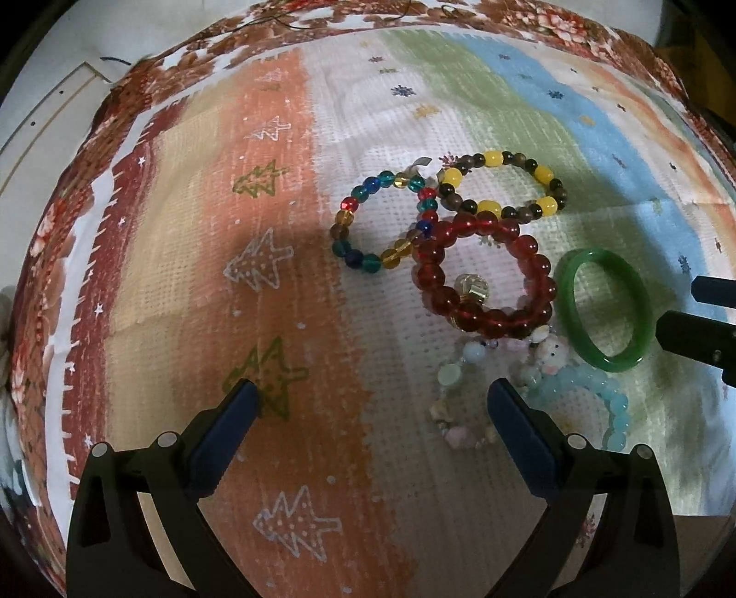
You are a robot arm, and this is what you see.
When you look at this picture and think about how far things are from the camera, which would you say is nearer, point (438, 521) or point (220, 368)? Answer: point (438, 521)
Report the point-to-point distance between point (259, 122) and point (497, 295). Use m. Answer: 0.242
Could you check which is nearer to the camera, point (388, 249) or point (259, 122)? Answer: point (388, 249)
Can you tell how far point (385, 160) is from the camera in m? Answer: 0.168
